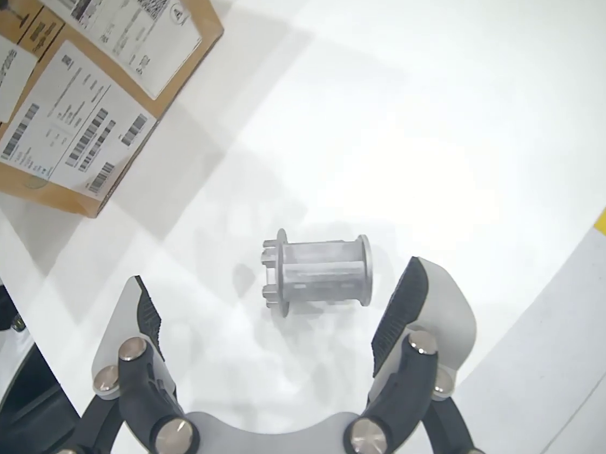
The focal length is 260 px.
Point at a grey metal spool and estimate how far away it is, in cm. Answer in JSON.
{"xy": [333, 270], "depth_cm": 15.6}
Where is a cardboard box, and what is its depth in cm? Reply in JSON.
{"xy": [67, 62], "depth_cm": 17.3}
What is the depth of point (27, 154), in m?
0.193
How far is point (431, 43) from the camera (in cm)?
19.0
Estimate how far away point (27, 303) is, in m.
0.295
